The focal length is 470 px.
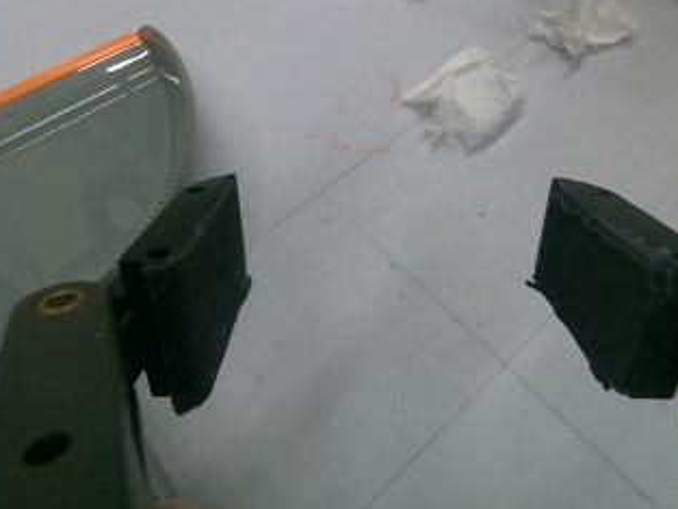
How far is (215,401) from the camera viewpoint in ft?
0.479

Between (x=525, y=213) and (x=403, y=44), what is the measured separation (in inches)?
4.10

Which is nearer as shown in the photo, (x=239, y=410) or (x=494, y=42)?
(x=239, y=410)

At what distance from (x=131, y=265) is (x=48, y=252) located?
125 mm

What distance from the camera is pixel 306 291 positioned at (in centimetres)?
16.2

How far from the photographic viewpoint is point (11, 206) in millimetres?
188

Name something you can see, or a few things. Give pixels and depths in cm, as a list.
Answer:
- dustpan [24, 198]: 19.0 cm

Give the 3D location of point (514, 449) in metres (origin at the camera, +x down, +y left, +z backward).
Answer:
(0.056, -0.051, -0.133)

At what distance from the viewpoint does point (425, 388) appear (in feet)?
0.470

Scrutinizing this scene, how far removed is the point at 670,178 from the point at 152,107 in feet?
0.704

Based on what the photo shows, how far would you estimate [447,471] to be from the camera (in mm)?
132

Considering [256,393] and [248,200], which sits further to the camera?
[248,200]

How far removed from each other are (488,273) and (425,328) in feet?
0.099

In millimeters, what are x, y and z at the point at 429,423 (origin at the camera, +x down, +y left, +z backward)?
(50, -27, -138)

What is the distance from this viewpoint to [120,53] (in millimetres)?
220

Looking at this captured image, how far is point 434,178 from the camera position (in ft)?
0.594

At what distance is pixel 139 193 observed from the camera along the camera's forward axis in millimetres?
187

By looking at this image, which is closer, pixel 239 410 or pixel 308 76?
pixel 239 410
